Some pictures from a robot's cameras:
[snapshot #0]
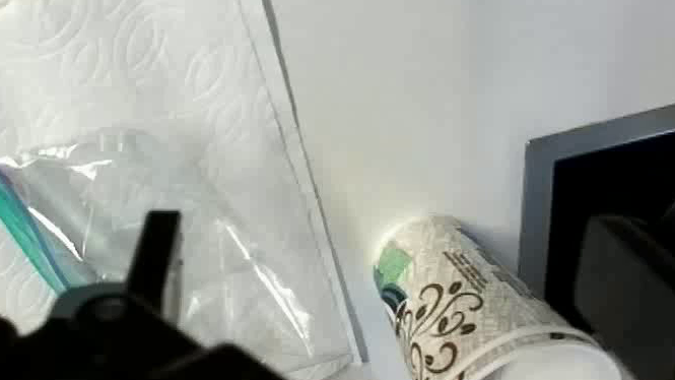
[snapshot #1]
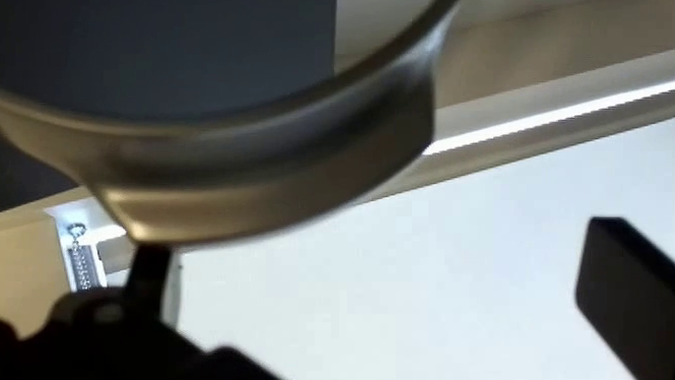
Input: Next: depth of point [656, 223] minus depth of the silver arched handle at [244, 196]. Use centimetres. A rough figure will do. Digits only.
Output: 78
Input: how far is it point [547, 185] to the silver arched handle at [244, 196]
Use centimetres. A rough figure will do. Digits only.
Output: 82
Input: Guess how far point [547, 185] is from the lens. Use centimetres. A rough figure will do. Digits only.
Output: 92
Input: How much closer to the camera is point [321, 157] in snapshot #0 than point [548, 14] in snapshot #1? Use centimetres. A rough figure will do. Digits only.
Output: 58
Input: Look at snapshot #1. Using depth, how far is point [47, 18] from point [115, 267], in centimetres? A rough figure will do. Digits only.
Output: 59
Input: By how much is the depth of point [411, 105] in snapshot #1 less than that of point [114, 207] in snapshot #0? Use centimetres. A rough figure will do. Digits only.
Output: 21
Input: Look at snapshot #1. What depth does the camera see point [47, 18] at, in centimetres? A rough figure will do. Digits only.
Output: 23
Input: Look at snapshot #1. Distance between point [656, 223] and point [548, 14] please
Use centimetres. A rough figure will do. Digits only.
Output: 28
